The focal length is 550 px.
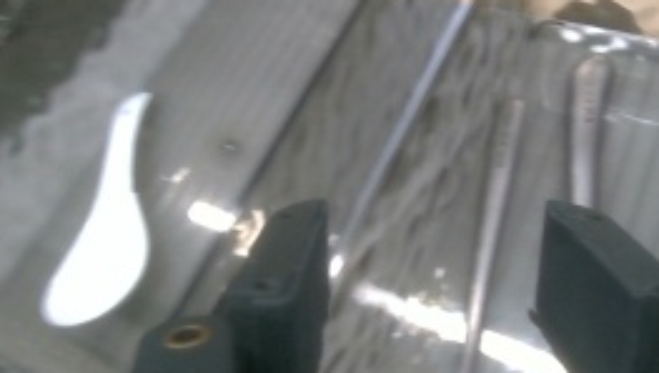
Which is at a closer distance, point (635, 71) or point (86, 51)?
point (635, 71)

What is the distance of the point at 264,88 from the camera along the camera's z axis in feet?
0.955

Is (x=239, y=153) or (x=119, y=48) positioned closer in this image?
(x=239, y=153)

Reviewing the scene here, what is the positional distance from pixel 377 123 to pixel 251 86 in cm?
8.9

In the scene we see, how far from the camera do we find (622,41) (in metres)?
0.244

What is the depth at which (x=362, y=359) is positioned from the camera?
184 mm

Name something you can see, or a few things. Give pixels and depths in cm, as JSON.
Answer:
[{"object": "white spoon", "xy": [96, 246], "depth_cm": 24.9}]

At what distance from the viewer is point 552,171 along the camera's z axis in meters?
0.224

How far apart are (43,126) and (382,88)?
17.9 centimetres

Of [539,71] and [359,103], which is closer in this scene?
[359,103]

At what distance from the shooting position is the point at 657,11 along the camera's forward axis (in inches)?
8.97

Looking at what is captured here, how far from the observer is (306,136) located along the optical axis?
0.187 m

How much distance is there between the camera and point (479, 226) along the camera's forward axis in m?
0.220

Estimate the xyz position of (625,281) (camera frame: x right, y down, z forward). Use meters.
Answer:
(0.040, 0.013, 0.069)

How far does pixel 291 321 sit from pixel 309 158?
12.3cm

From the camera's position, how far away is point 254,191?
0.168 m

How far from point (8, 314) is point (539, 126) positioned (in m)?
0.259

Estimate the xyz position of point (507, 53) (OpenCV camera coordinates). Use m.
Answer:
(0.078, -0.058, 0.233)
